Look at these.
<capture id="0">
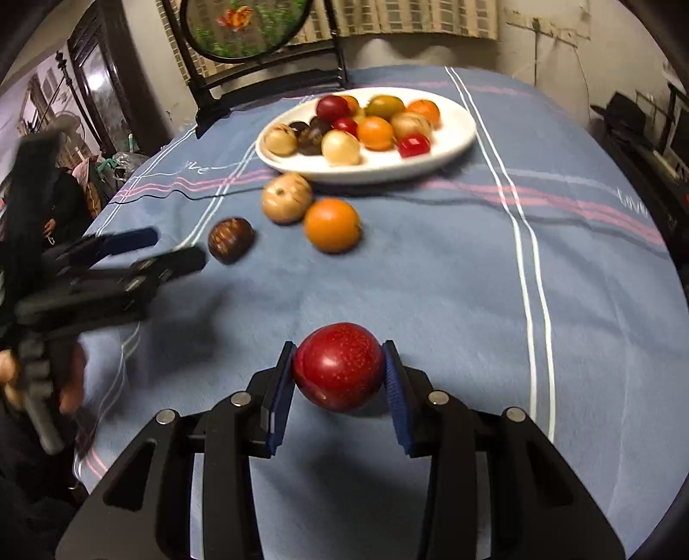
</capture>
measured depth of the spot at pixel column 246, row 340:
16 cm
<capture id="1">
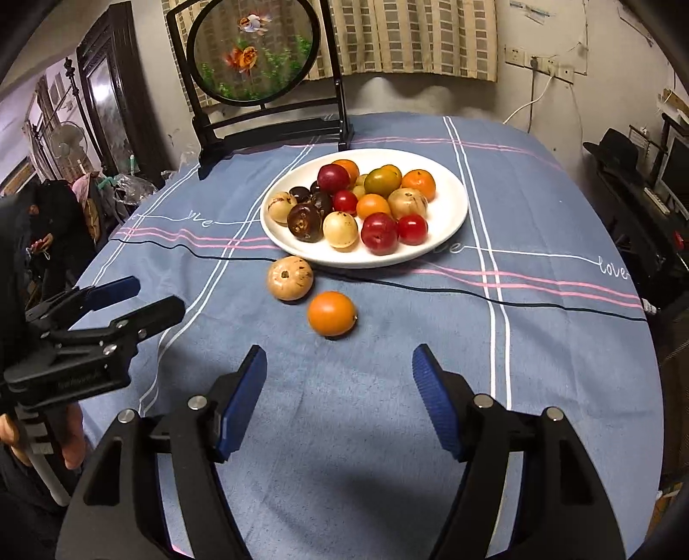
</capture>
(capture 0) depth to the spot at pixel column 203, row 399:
14 cm
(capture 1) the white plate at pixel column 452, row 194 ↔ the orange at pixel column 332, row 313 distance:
22 cm
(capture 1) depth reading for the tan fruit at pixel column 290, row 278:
24 cm
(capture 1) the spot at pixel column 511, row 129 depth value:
47 cm
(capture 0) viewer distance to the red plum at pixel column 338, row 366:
9 cm
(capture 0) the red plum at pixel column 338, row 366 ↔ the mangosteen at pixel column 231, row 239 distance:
15 cm
